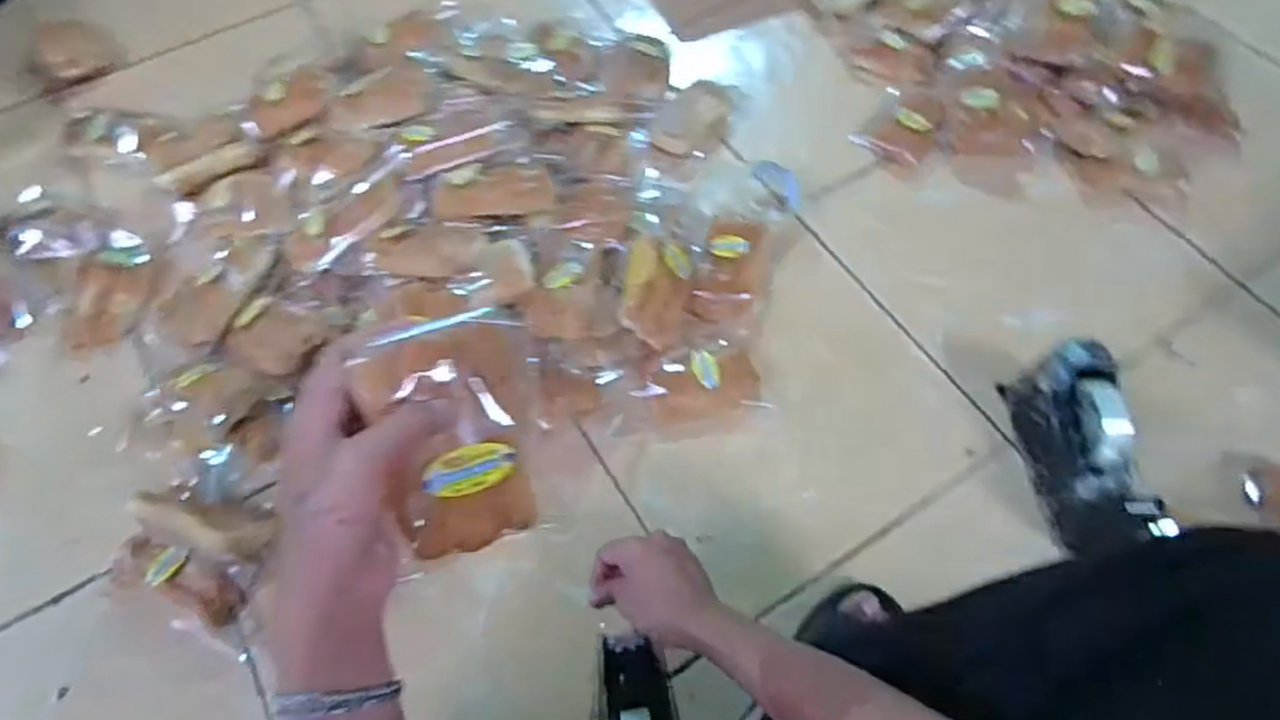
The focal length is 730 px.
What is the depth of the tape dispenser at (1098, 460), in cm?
76.8
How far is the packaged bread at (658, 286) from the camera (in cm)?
86.7
